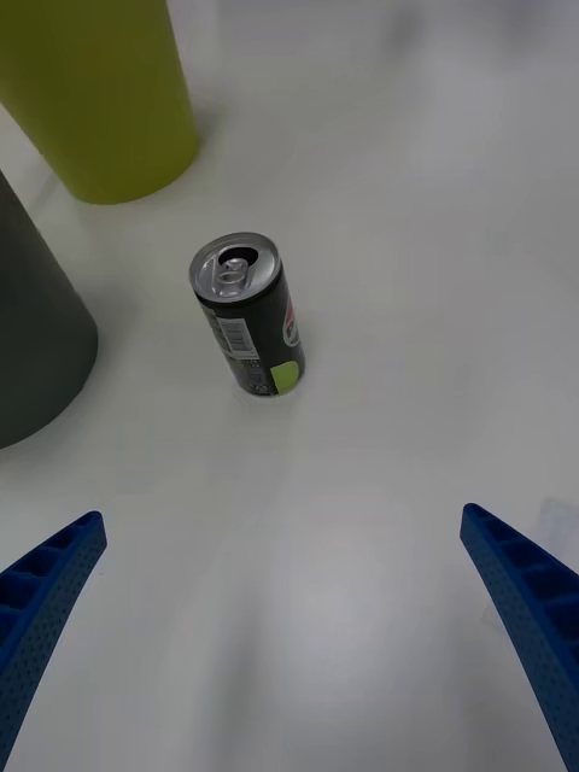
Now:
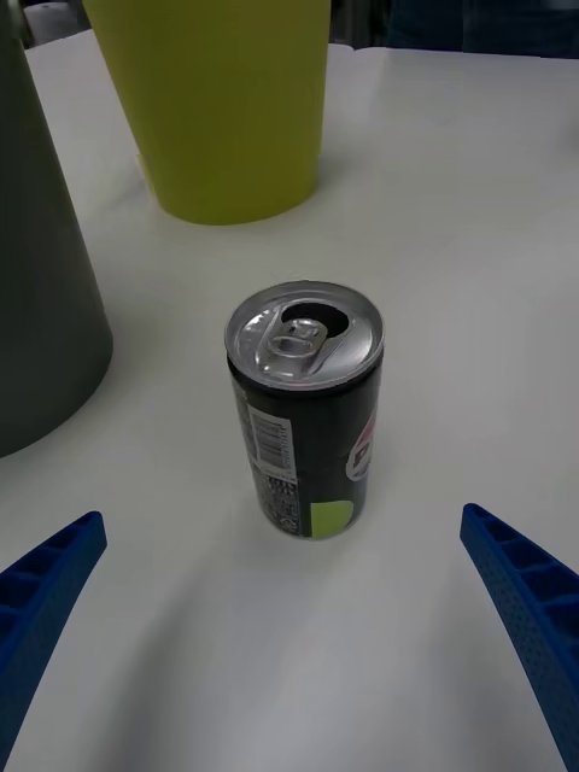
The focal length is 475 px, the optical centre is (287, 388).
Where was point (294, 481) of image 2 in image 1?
[257, 357]
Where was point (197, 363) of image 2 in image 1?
[162, 313]
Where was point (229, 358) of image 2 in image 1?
[197, 293]
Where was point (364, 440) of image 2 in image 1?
[289, 319]
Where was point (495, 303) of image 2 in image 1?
[359, 205]
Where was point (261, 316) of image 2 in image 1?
[206, 264]
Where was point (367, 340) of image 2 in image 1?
[271, 260]
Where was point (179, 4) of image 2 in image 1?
[50, 34]
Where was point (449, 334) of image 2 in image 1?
[333, 238]
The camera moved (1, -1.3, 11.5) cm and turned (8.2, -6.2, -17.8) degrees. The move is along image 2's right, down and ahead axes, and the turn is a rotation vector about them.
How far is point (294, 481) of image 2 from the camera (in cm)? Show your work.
Same point in image 1: (257, 357)
Lens distortion: small
With the camera's turn undone = (257, 357) rotated by (-8.2, 6.2, 17.8) degrees = (308, 424)
Parallax in y = 424 - 481 = -57 px
Pixels from centre = 424 - 388 = 36 px
Depth = (focal length * move down - pixels from centre * move ahead) / parallax = (475 * (-1.3) - 36 * 11.5) / (-57) = (-617.5 - 414) / (-57) = -1031.5 / (-57) = 18.1 cm
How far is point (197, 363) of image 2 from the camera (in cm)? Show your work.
Same point in image 1: (162, 313)
Lens distortion: small
With the camera's turn undone = (162, 313) rotated by (-8.2, 6.2, 17.8) degrees = (234, 356)
Parallax in x = 234 - 197 = 37 px
Pixels from centre = 234 - 287 = -53 px
Depth = (focal length * move right - pixels from centre * move ahead) / parallax = (475 * 1 - (-53) * 11.5) / 37 = (475 - (-609.5)) / 37 = 1084.5 / 37 = 29.3 cm
